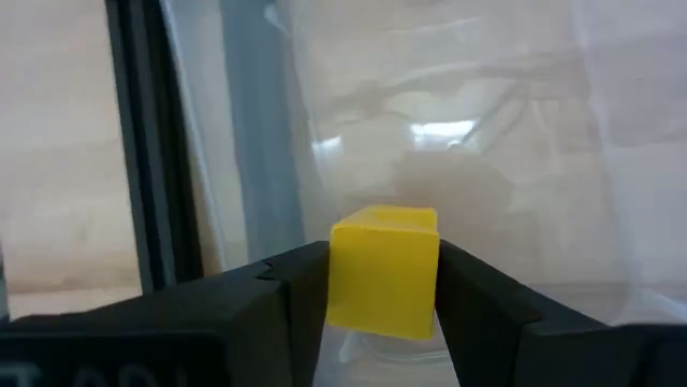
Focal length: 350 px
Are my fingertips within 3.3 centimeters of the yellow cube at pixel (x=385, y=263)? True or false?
True
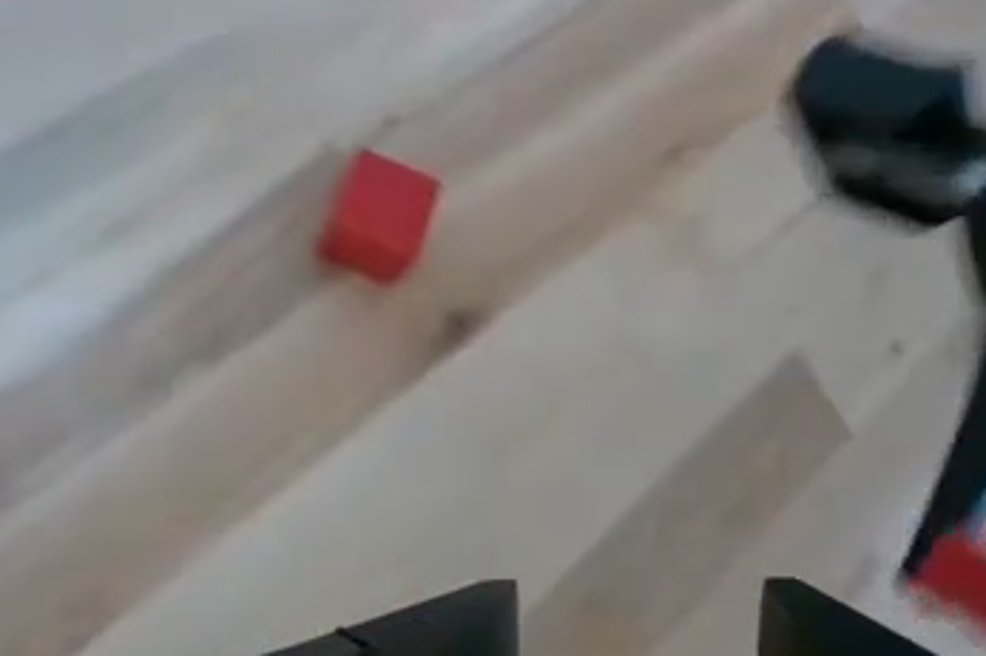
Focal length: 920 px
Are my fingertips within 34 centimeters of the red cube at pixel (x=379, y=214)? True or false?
True
